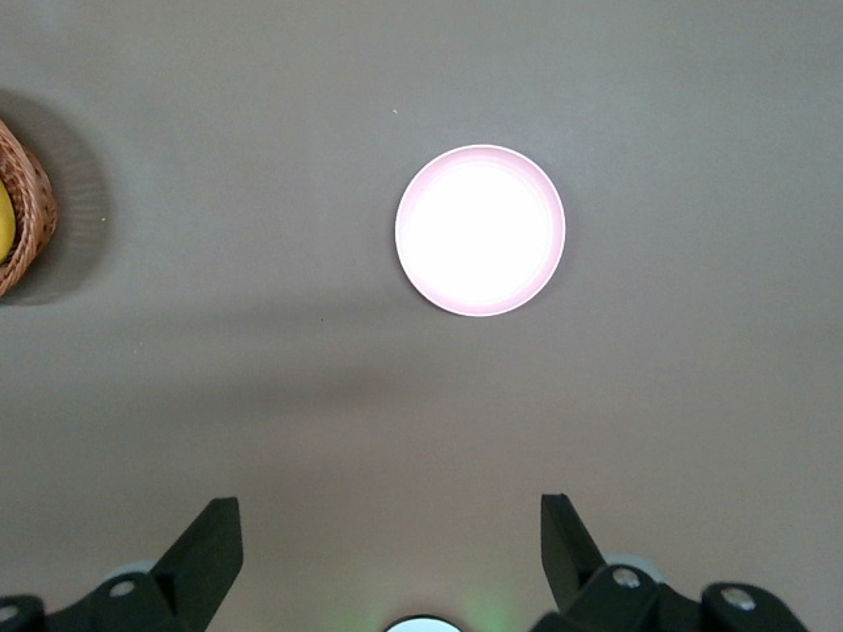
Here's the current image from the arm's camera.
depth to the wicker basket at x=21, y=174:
0.53 m
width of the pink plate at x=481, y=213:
0.20 m
